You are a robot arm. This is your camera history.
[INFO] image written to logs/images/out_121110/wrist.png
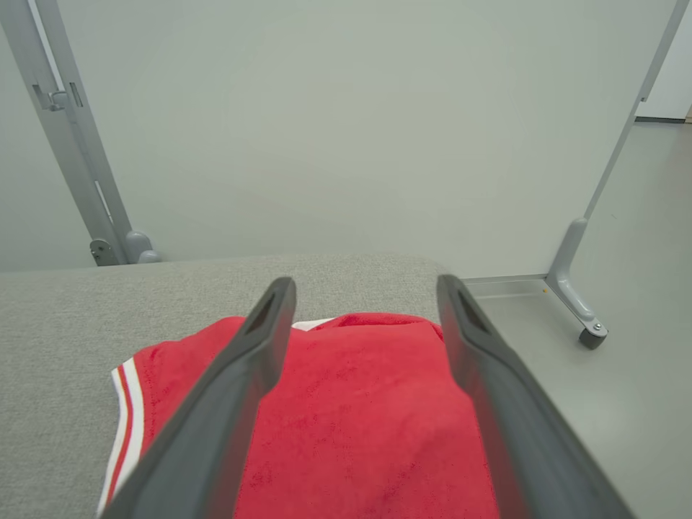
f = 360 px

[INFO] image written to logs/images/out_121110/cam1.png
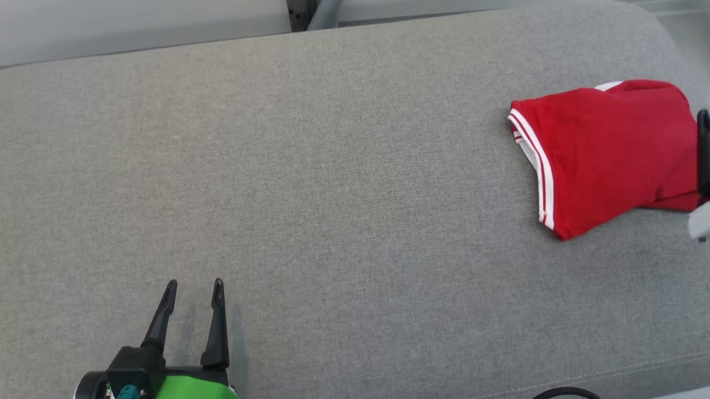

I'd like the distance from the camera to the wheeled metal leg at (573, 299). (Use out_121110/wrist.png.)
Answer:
86.8 cm
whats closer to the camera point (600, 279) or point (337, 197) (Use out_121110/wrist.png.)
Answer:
Point (337, 197)
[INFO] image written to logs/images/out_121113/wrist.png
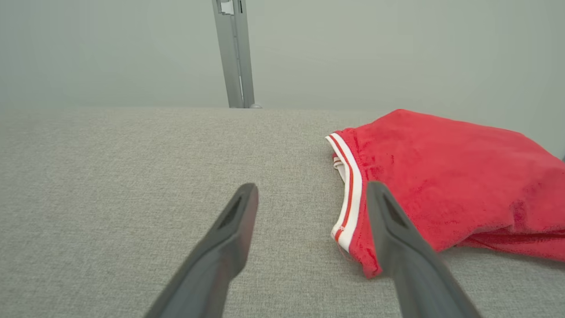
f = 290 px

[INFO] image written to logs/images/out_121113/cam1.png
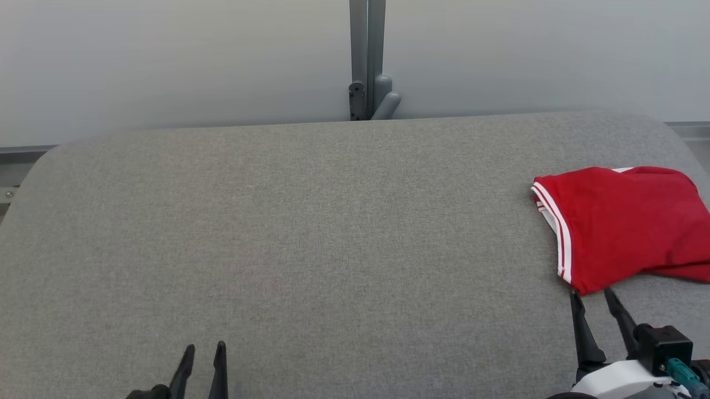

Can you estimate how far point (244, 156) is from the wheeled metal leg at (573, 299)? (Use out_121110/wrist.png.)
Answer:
83.5 cm
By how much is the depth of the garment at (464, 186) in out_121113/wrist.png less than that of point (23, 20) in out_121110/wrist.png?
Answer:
21.5 cm
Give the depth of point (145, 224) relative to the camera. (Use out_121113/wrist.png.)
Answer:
25.4 cm
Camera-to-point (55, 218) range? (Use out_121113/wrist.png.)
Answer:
26.2 cm
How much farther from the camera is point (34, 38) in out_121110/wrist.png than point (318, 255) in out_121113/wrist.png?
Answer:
22.3 cm
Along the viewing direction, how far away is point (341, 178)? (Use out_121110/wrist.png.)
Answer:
63.3 cm
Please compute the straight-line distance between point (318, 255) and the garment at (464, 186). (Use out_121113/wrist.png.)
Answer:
13.1 cm
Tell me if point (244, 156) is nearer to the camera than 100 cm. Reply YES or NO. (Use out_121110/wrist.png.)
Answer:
YES
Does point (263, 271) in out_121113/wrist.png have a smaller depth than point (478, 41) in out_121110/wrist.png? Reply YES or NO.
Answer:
YES
